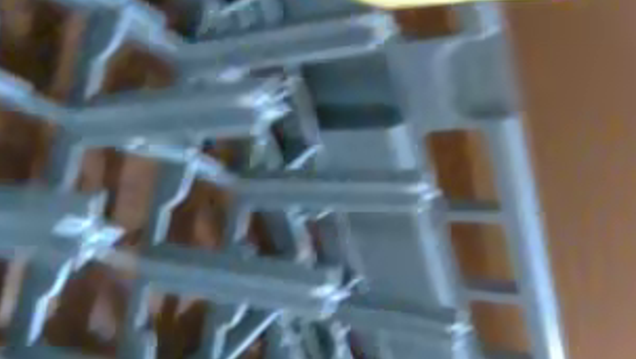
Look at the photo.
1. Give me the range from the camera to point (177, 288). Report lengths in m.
0.226
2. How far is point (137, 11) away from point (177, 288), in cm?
9.1
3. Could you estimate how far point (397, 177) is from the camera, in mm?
267
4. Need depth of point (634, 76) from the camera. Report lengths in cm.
37.6
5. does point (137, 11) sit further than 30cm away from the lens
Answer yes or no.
no
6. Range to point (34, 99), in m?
0.196
